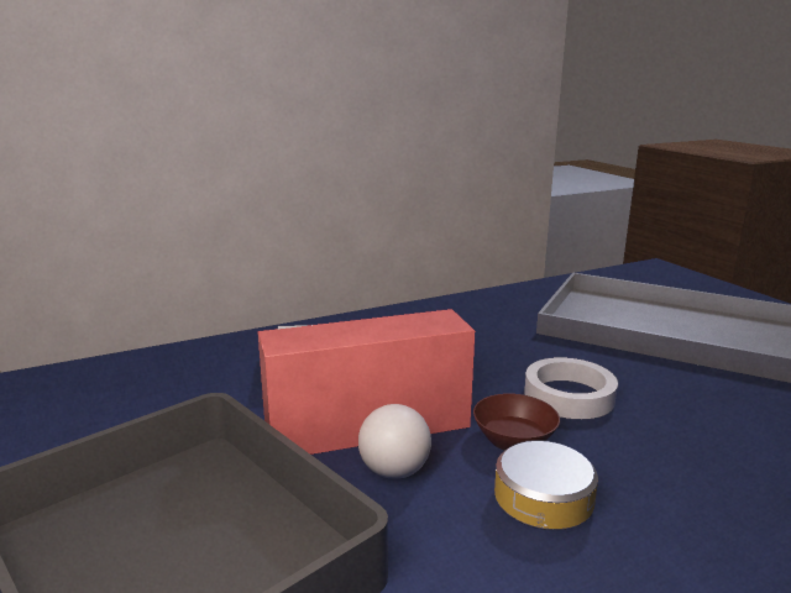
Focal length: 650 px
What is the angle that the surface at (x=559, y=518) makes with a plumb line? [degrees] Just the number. 0
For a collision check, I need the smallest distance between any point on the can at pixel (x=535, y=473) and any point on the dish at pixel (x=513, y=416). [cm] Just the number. 1.3
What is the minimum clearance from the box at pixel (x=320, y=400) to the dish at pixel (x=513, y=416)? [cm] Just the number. 0.4
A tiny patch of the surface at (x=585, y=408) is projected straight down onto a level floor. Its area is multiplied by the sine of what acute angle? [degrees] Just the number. 0
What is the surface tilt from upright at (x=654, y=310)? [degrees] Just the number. 90
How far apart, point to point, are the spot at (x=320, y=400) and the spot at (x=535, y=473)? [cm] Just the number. 20.6
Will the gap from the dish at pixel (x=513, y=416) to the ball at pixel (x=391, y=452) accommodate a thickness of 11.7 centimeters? no
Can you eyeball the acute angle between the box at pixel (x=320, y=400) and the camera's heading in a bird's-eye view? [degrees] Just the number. 73
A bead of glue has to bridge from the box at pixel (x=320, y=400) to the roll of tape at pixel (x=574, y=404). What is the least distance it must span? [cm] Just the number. 8.5
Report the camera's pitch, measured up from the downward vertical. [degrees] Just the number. 70
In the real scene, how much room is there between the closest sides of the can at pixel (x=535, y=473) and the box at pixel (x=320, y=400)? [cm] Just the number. 8.5
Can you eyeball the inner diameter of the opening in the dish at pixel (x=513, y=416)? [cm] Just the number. 8.3
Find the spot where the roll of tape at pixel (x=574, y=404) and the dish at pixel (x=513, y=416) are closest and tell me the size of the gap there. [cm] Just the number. 2.4
